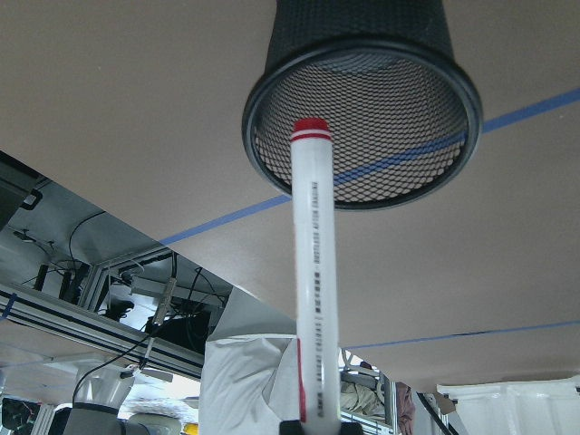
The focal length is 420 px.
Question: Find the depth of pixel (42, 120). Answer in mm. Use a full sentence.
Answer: The depth of pixel (42, 120) is 308 millimeters.

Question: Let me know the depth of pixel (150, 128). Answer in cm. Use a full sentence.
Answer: Pixel (150, 128) has a depth from the camera of 30.4 centimeters.

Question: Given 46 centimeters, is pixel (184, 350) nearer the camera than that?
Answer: no

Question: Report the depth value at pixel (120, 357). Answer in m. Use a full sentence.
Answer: The distance from the camera to pixel (120, 357) is 1.019 meters.

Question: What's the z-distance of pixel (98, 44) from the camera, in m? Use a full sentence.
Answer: In camera coordinates, pixel (98, 44) has a depth of 0.248 meters.

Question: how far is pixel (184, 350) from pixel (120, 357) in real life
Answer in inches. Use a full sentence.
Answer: Between pixel (120, 357) and pixel (184, 350), the distance is 7.0 inches.

